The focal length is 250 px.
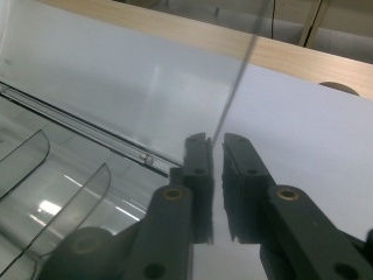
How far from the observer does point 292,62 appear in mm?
310

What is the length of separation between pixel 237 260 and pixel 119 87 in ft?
0.60

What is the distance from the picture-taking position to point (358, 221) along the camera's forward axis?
0.16m

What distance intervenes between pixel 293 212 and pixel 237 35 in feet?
1.11

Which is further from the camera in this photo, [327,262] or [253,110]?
[253,110]

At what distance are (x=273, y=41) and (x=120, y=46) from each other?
0.20 m

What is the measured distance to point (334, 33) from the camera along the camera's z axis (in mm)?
1208

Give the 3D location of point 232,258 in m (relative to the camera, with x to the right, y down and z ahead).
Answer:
(0.026, 0.067, 0.143)

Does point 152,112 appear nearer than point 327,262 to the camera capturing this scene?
No

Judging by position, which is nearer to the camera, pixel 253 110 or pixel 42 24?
pixel 253 110

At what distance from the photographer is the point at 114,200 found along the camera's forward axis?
16.6 cm

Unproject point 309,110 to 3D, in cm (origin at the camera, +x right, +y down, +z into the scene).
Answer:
(11.0, -2.6, 22.2)

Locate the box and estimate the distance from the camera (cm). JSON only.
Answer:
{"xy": [16, 175], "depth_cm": 18.1}

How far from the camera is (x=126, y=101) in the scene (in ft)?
0.76

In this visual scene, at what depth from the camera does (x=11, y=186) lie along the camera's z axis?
0.570 feet

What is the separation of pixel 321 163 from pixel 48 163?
0.658 ft

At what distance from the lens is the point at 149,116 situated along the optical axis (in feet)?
0.72

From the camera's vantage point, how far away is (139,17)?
0.39 m
